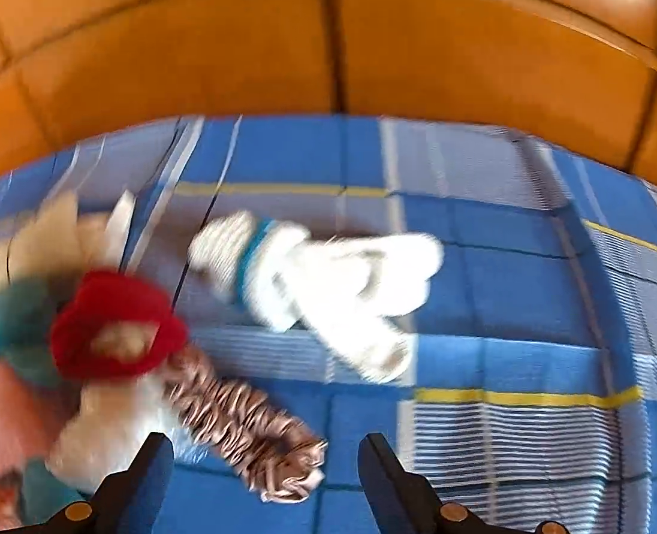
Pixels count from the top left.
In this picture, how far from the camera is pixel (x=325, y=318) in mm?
around 177mm
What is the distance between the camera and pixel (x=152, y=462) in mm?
around 80mm
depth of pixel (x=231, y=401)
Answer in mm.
around 142mm
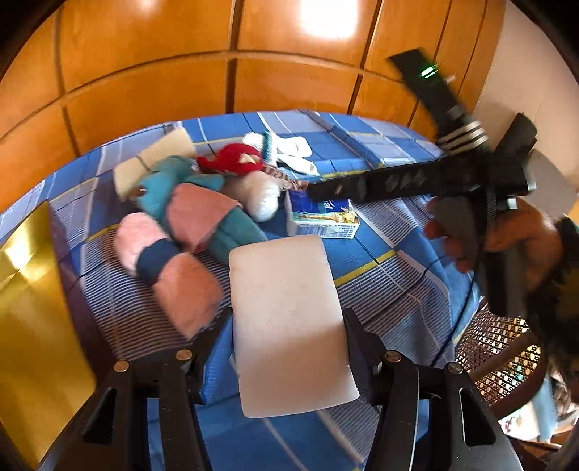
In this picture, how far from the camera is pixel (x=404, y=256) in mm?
around 239mm
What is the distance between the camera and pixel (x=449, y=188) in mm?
around 100mm
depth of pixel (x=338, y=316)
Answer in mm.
around 112mm
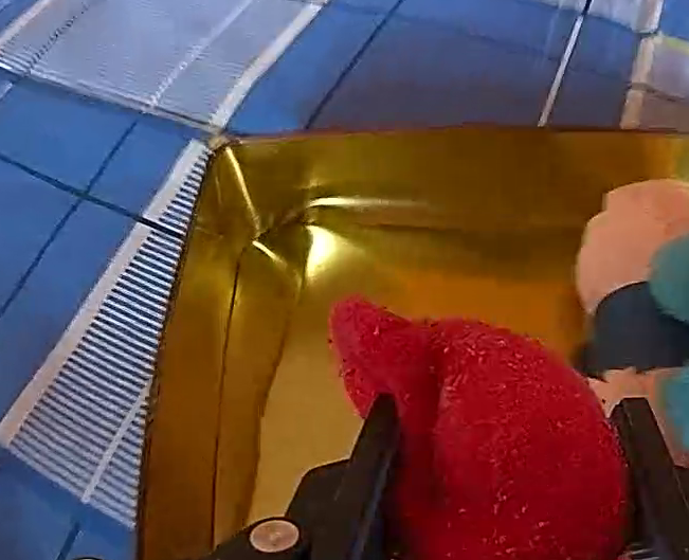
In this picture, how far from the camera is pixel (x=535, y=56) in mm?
around 295mm
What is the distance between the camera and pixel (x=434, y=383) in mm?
around 109mm
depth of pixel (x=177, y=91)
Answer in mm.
around 294mm
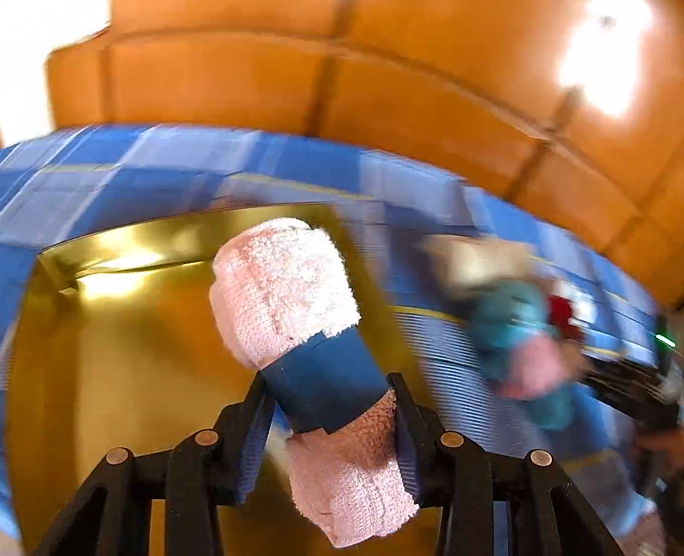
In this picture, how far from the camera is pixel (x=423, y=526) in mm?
around 161mm
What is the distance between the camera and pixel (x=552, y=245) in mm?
around 485mm
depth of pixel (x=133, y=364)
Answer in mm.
around 185mm
